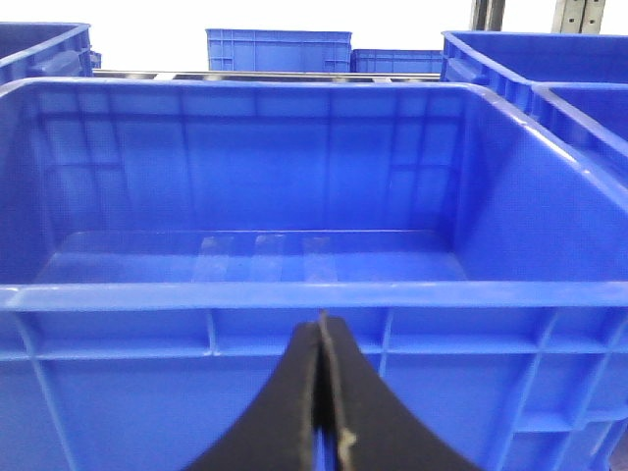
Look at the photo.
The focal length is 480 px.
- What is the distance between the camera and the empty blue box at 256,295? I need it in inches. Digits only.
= 7
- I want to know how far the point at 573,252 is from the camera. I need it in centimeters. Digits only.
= 29
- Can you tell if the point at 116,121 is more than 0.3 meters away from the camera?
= Yes.
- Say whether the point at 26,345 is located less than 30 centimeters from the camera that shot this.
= Yes.
